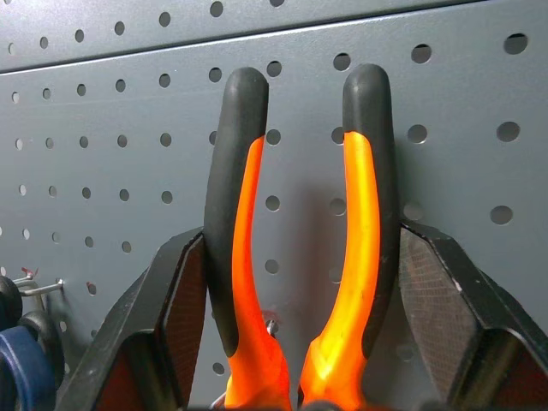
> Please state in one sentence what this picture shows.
The picture shows a hand tool with orange and black handles in front of a grey perforated board, with a dark gripper finger on either side of it.
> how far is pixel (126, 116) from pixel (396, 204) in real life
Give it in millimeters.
127
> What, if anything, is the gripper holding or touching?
The tool's orange and black handles
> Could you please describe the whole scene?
A tool with two orange and black handles pointing upward stands in front of a grey pegboard with rows of round holes. Dark gripper fingers with textured inner pads appear on both sides of the handles. At the left edge, metal hooks and part of a blue and black object are visible.
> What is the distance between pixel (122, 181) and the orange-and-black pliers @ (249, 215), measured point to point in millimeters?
101
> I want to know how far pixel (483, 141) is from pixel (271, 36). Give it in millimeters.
83
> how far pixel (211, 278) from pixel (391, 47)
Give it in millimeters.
95
